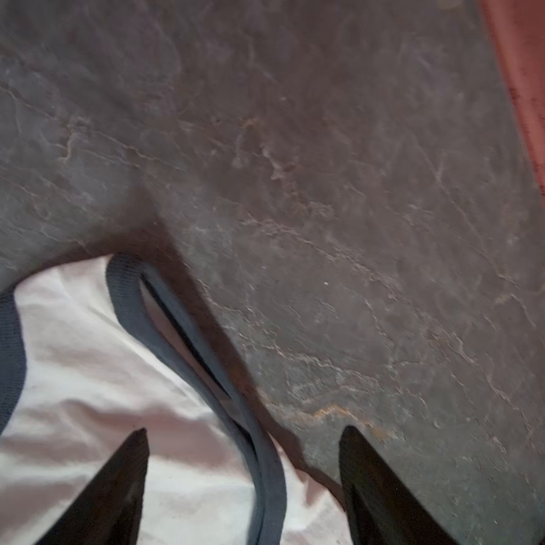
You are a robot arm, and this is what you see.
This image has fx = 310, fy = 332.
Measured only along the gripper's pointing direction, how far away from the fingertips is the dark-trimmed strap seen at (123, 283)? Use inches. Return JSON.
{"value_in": 3.1}

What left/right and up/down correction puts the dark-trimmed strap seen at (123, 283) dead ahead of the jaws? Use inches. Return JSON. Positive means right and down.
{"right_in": -2.4, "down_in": -0.4}

